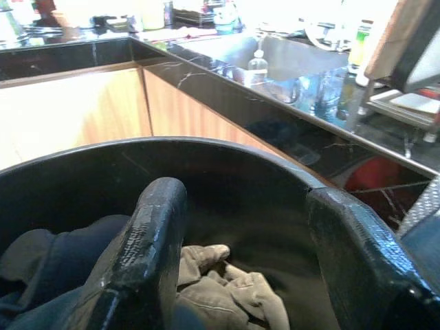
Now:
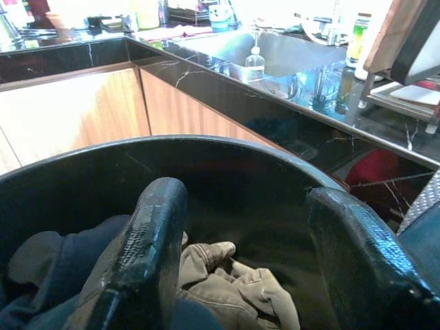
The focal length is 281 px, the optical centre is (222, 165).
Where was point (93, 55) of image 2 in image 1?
[96, 54]
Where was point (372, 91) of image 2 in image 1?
[372, 98]
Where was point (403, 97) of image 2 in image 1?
[403, 104]
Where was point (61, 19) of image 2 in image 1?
[66, 18]
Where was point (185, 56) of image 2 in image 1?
[188, 58]
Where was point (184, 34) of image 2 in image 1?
[188, 36]
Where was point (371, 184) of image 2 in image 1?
[369, 191]
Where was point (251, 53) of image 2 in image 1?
[255, 57]
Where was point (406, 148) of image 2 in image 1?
[404, 155]
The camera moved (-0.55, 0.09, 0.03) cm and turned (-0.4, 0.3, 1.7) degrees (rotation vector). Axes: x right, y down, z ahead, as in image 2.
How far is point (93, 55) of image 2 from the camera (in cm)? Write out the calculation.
Same point in image 1: (96, 54)
Lens distortion: small
Without the rotation = (96, 54) rotated by (0.4, -0.3, -1.7) degrees = (91, 55)
Parallax in x = 91 - 93 = -2 px, too small to triangulate
Depth: about 106.1 cm
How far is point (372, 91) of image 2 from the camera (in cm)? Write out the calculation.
Same point in image 1: (372, 98)
Lens distortion: small
Without the rotation = (372, 98) rotated by (0.4, -0.3, -1.7) degrees = (368, 92)
Parallax in x = 368 - 372 = -4 px, too small to triangulate
Depth: about 45.1 cm
